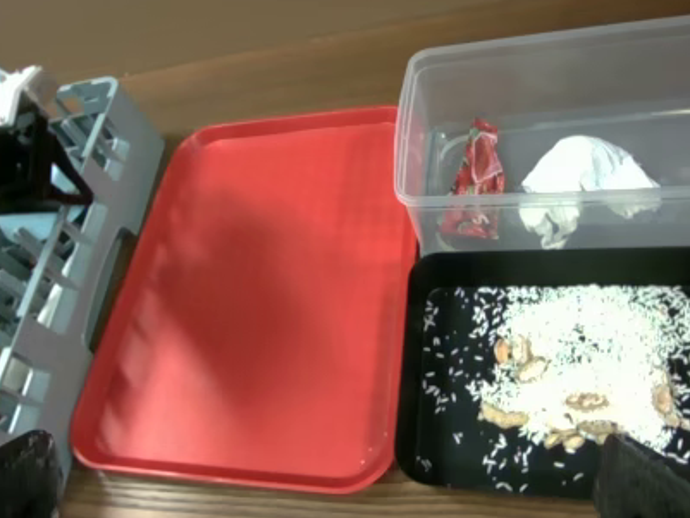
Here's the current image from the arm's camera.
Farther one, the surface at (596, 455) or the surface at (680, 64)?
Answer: The surface at (680, 64)
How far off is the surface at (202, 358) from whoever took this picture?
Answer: Roughly 513 millimeters
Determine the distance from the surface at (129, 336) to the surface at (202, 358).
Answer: Roughly 90 millimeters
